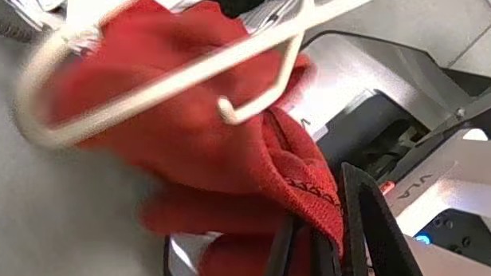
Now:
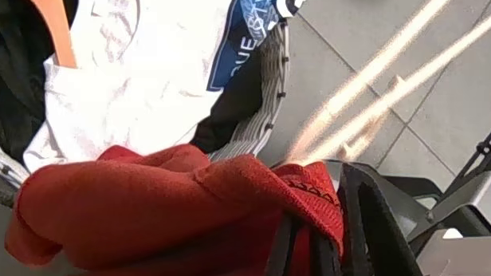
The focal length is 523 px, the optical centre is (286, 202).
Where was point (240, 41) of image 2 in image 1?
out of view
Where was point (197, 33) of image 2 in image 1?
out of view
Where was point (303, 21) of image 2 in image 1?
out of view
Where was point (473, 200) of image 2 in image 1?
out of view
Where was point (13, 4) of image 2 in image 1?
out of view
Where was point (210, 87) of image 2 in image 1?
out of view
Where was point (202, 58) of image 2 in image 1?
out of view
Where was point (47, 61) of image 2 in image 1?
out of view
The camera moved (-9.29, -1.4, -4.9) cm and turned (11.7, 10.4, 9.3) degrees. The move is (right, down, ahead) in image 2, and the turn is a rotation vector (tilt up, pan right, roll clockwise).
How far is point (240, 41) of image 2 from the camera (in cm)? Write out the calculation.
Match in image 1: out of view, so can't triangulate
Depth by eye ≈ 57.8 cm
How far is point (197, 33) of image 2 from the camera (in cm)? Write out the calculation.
Match in image 1: out of view, so can't triangulate
Depth by eye ≈ 57.5 cm
